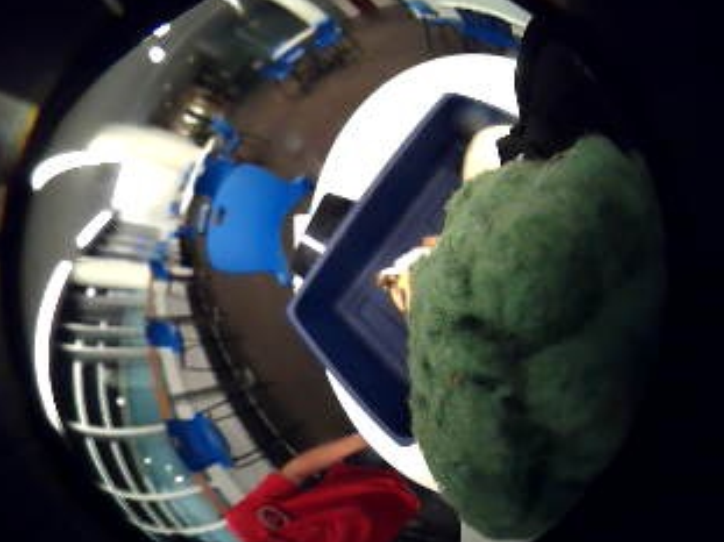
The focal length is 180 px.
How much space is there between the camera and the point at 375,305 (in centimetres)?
28.8

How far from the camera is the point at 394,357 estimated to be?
0.265 meters

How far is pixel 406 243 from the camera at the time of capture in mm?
277

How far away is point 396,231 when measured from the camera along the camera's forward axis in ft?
0.924

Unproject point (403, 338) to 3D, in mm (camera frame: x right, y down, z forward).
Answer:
(65, 100, 263)

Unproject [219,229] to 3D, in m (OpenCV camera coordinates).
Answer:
(-0.578, -0.171, 0.580)

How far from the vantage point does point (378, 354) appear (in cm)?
27.5

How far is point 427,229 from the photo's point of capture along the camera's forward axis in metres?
0.266

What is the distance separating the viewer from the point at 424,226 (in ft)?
0.877

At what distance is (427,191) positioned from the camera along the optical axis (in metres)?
0.265

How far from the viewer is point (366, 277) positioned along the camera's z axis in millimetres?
298
